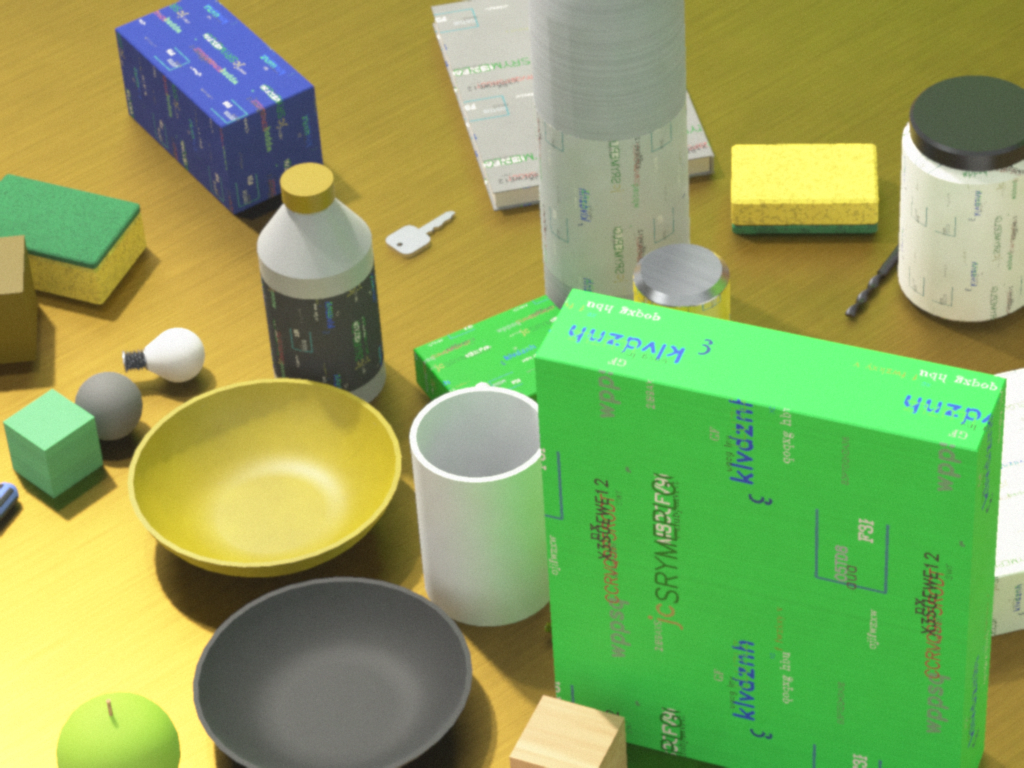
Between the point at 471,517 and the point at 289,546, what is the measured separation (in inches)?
5.82

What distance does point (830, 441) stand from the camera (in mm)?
1541

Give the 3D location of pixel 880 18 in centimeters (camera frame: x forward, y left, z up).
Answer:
(220.9, -24.7, 24.5)

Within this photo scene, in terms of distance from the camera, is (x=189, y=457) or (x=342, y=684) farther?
(x=189, y=457)

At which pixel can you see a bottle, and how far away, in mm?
[321,288], 1878 mm

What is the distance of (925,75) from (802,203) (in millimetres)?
184

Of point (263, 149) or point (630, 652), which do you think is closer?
point (630, 652)

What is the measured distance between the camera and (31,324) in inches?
78.27

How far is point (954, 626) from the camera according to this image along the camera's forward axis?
159.1 cm

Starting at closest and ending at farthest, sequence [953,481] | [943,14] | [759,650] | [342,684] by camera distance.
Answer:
[953,481] → [759,650] → [342,684] → [943,14]

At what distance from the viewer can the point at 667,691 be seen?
5.574 feet

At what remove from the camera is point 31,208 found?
6.720ft

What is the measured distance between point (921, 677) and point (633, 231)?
1.304 ft

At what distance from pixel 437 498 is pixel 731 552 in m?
0.20

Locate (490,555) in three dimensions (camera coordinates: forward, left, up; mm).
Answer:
(1771, 12, -92)

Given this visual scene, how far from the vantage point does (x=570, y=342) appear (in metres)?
1.58

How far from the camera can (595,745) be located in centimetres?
167.8

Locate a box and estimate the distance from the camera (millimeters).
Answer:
(768, 539), 1599 millimeters

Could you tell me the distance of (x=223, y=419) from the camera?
190.9cm
